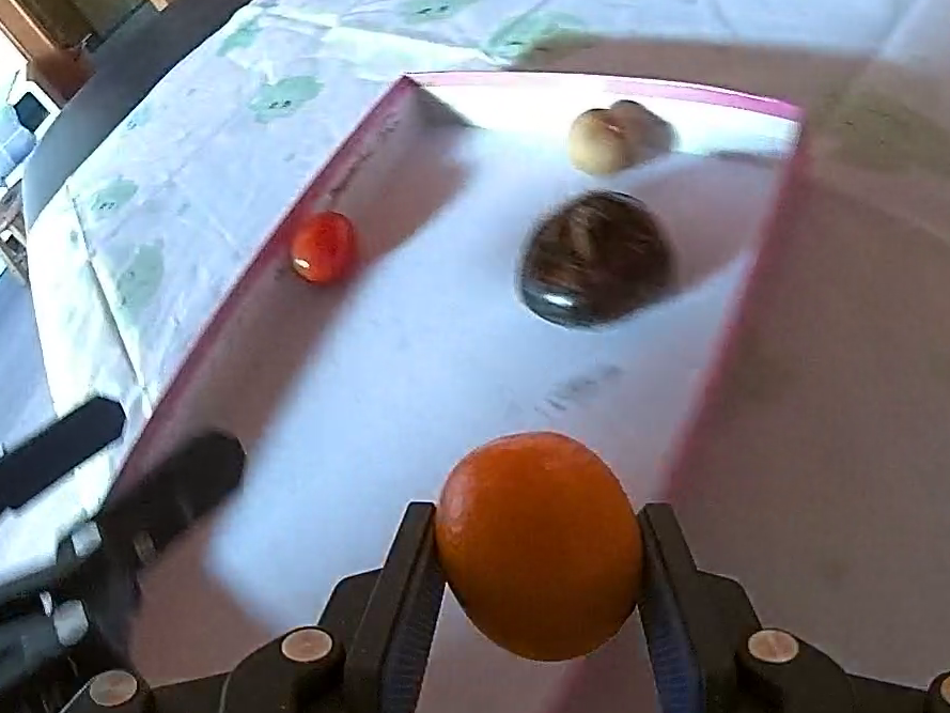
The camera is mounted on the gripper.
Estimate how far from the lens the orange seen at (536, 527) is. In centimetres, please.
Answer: 10.1 centimetres
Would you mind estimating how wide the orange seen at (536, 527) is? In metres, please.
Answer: 0.033 metres
